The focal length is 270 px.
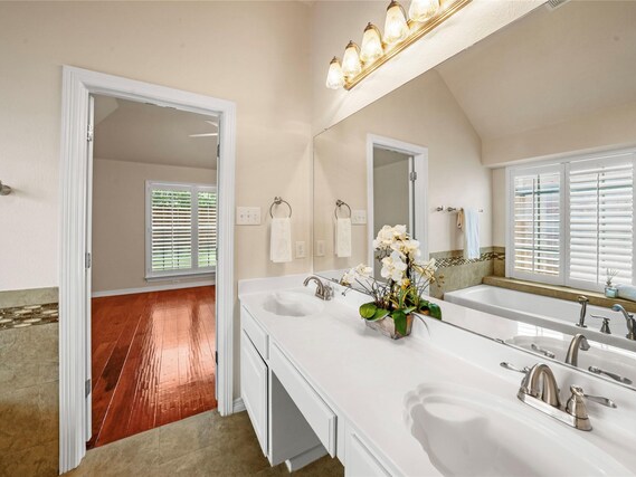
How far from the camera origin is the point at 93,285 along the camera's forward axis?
4406 mm

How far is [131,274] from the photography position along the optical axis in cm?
467

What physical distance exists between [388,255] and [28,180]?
5.54 ft

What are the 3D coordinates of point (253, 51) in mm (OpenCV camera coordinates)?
(-420, -1213, 1779)

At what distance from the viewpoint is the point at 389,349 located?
0.99m

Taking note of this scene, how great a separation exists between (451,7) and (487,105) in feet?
1.33

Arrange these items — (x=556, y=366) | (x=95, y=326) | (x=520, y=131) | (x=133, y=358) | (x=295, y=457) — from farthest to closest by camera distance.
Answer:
(x=95, y=326) > (x=133, y=358) > (x=295, y=457) > (x=520, y=131) > (x=556, y=366)

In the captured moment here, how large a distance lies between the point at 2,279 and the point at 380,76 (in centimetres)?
200

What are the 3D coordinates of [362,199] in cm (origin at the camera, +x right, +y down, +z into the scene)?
(26, -23, 158)

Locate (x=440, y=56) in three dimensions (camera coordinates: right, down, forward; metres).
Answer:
(0.48, -0.72, 1.07)

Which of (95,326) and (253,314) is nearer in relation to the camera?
(253,314)

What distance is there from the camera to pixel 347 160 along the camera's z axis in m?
1.68

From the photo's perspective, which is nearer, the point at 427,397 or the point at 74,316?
the point at 427,397

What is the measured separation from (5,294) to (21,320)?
0.13 meters

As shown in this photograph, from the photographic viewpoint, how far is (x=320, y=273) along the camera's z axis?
194cm

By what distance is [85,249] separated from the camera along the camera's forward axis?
1.39 meters

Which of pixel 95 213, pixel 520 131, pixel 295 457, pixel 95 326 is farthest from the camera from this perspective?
pixel 95 213

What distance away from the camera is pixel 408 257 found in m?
1.09

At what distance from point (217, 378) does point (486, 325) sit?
1621 mm

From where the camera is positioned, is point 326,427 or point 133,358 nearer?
point 326,427

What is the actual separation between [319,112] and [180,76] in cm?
86

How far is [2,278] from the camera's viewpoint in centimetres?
123

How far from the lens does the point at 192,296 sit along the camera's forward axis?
4613 millimetres
